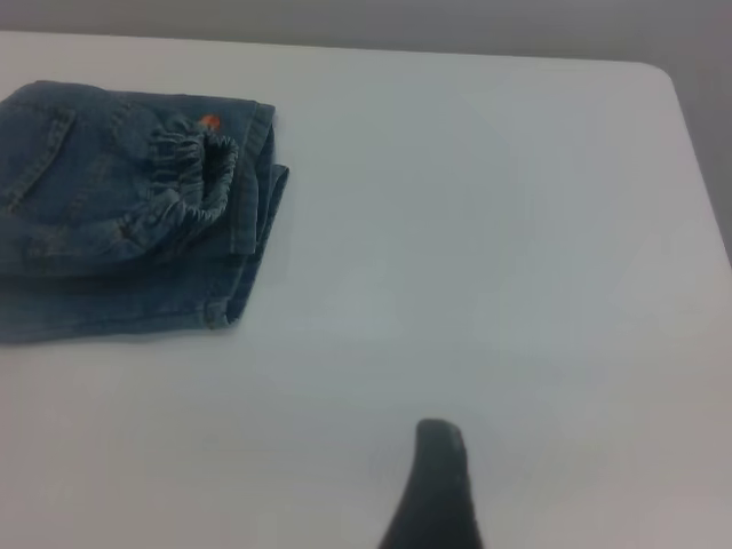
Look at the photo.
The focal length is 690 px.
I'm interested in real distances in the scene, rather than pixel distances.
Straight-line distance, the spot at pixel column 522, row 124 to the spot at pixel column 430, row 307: 0.24 meters.
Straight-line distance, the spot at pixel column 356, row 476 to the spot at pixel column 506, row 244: 0.23 meters.
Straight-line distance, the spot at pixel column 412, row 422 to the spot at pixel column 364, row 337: 0.08 meters.
